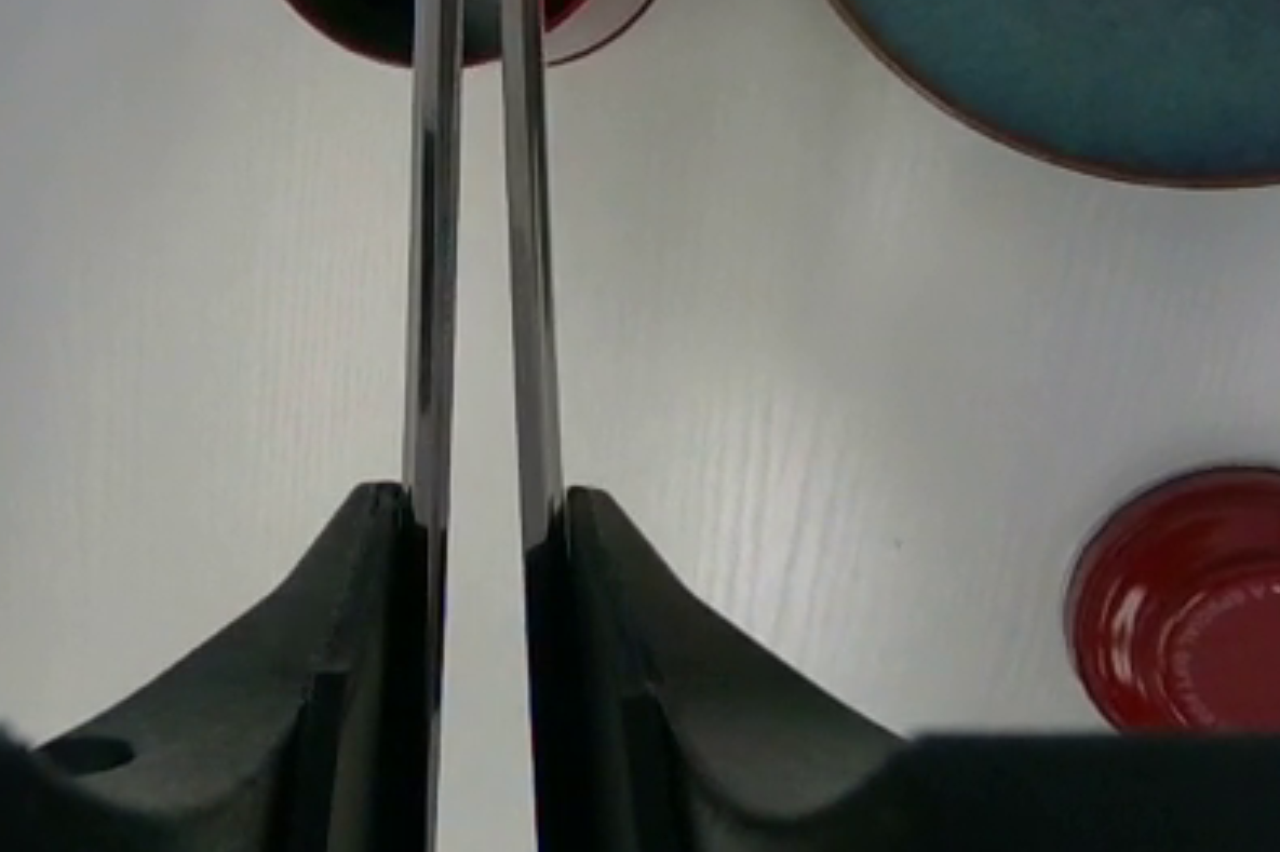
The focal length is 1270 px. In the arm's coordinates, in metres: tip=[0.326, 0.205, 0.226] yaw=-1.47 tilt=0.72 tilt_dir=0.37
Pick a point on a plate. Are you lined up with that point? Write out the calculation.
Plate: pixel (1116, 43)
Going straight down, the gripper lands at: (671, 280)
Error right in the image ~ 0.108 m
Error up in the image ~ 0.061 m
Image right, in the arm's axes = (cos(yaw), sin(yaw)) = (cos(-1.47), sin(-1.47)) = (0.101, -0.995)
Image up, in the arm's axes = (-sin(yaw), cos(yaw)) = (0.995, 0.101)
Move = error right * image right + error up * image up = 0.108 * (0.101, -0.995) + 0.061 * (0.995, 0.101) = (0.072, -0.101) m
Goal = tip + move = (0.326, 0.205) + (0.072, -0.101) = (0.398, 0.104) m
Length of the move = sqrt(0.072**2 + (-0.101)**2) = 0.124 m
Lined up (within 0.02 m)? 0.124 >= 0.02, so no
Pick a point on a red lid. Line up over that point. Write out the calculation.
Red lid: pixel (1239, 604)
Going straight down, the gripper lands at: (671, 280)
Error right in the image ~ 0.145 m
Error up in the image ~ -0.075 m
Image right, in the arm's axes = (cos(yaw), sin(yaw)) = (cos(-1.47), sin(-1.47)) = (0.101, -0.995)
Image up, in the arm's axes = (-sin(yaw), cos(yaw)) = (0.995, 0.101)
Move = error right * image right + error up * image up = 0.145 * (0.101, -0.995) + (-0.075) * (0.995, 0.101) = (-0.060, -0.152) m
Goal = tip + move = (0.326, 0.205) + (-0.060, -0.152) = (0.266, 0.053) m
Length of the move = sqrt((-0.060)**2 + (-0.152)**2) = 0.163 m
Lined up before the move (within 0.02 m)? 0.163 >= 0.02, so no
